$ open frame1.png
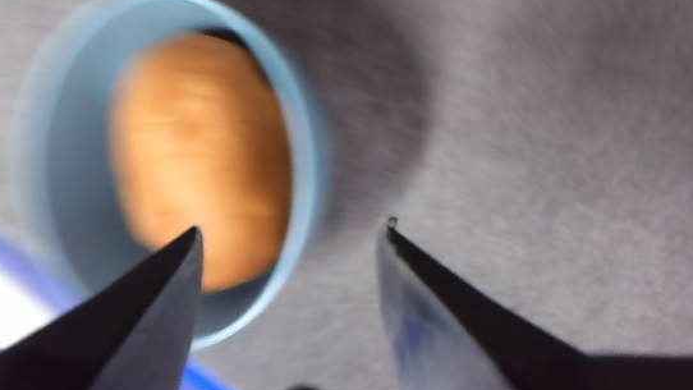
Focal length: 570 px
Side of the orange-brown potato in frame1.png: left.
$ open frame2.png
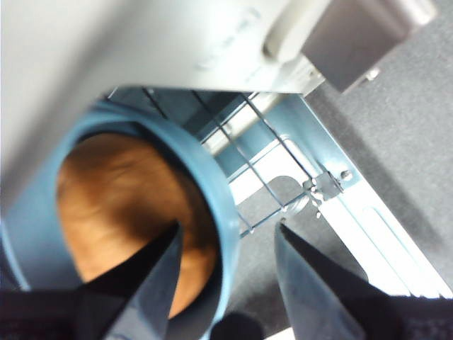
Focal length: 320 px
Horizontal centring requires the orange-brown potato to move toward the right.
